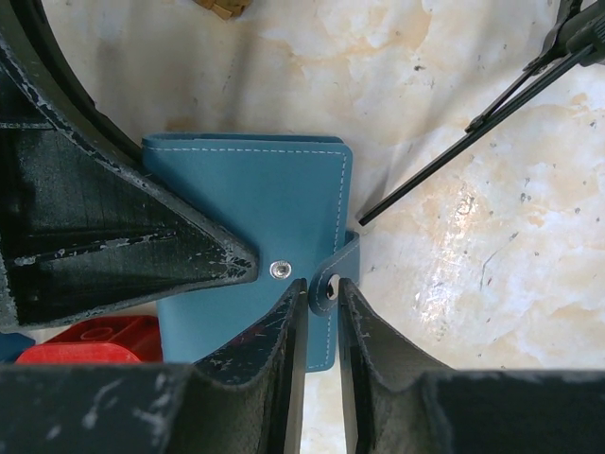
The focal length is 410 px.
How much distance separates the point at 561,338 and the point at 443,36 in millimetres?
147

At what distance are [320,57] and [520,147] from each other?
0.096m

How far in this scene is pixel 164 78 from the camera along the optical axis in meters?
0.189

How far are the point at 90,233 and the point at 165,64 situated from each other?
0.092 meters

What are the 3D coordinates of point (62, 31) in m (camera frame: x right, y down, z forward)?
(-0.108, -0.088, 0.192)

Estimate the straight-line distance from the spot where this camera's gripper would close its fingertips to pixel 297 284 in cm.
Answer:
1.7

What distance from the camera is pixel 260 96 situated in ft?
0.605

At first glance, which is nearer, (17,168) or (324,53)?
(17,168)

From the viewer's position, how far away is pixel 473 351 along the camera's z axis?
188 mm

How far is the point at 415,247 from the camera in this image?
0.185 m

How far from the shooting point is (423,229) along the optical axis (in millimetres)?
183

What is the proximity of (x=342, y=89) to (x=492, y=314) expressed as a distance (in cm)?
12.4

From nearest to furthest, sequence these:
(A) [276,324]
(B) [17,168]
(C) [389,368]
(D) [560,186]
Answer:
(C) [389,368] < (A) [276,324] < (B) [17,168] < (D) [560,186]

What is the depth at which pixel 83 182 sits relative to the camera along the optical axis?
129 millimetres

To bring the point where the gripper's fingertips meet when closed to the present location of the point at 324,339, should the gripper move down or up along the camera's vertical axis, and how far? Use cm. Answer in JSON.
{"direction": "down", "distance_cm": 2.8}

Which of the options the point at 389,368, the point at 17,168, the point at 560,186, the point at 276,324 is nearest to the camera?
the point at 389,368

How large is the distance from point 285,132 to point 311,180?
1.56 inches

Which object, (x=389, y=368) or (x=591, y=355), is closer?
(x=389, y=368)

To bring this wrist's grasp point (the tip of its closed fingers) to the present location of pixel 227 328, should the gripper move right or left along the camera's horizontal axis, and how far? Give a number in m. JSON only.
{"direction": "left", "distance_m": 0.038}

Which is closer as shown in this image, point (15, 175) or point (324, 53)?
point (15, 175)

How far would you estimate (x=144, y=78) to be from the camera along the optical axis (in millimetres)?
190

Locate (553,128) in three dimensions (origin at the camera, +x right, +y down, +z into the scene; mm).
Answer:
(109, -43, 169)

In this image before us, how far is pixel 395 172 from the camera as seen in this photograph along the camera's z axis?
0.181 m

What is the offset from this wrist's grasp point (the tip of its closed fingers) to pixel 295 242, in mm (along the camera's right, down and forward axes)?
(-10, -15, 15)

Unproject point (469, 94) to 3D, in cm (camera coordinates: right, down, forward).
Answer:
(7.2, -5.8, 17.2)

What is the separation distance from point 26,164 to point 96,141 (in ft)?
0.066

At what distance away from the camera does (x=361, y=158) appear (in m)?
0.182
